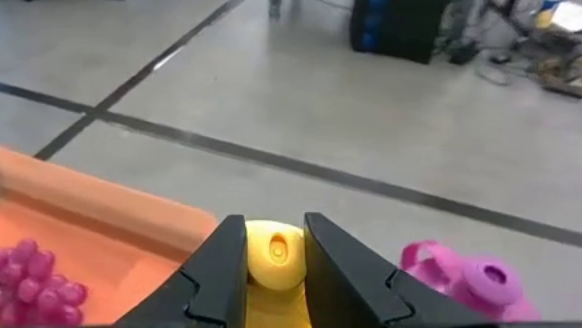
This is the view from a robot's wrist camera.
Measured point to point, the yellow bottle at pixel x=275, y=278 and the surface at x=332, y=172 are 6 feet apart.
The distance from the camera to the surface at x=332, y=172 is 6 feet.
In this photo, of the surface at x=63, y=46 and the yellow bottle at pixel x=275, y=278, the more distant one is the surface at x=63, y=46.
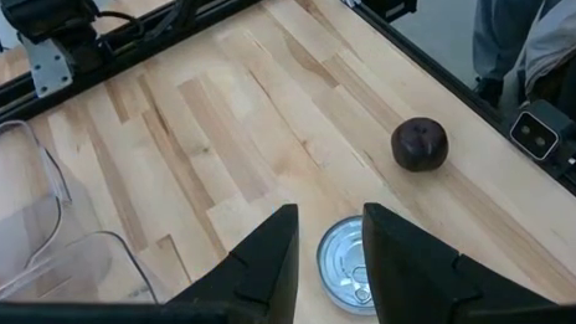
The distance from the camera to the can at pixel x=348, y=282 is 1 foot.
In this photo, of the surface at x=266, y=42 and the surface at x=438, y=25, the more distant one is the surface at x=438, y=25.
